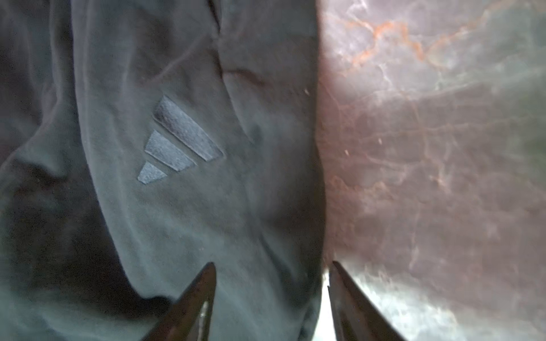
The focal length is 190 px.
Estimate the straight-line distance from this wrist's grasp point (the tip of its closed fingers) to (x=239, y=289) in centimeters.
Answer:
4.7

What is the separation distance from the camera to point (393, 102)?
0.11 meters

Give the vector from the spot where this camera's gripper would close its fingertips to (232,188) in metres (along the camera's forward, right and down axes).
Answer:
(0.030, -0.023, -0.036)

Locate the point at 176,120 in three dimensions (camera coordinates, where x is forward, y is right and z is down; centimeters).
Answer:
(12.6, -6.1, -2.7)

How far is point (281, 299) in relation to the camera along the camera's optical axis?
0.12 meters

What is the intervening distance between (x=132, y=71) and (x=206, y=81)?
5.8 cm

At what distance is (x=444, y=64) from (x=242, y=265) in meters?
0.16

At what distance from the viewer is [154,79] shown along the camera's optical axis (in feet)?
0.43

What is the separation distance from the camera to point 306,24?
11.8cm

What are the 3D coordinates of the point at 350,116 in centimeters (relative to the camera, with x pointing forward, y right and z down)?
(11.4, 4.8, -2.7)

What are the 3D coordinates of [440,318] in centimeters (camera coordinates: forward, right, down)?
(9.9, 8.9, 7.5)

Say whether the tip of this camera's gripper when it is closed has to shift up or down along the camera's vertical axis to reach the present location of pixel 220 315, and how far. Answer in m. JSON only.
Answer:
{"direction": "down", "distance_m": 0.050}

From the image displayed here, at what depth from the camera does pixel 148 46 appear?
133 mm

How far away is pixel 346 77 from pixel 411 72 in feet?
0.11

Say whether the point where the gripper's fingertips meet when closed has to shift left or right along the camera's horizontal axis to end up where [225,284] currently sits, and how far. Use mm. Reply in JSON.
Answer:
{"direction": "left", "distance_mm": 29}

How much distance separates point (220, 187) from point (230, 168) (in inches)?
0.52

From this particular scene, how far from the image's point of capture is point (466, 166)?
0.312 feet

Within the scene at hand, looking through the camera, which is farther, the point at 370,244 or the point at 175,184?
the point at 175,184

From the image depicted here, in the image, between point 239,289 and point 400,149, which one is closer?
point 400,149

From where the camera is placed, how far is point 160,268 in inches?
5.31

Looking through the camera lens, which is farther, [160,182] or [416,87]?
[160,182]

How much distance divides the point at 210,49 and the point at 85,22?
0.11m

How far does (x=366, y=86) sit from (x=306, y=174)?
0.193 ft

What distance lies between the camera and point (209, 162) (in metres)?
0.12

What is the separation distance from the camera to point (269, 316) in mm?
122
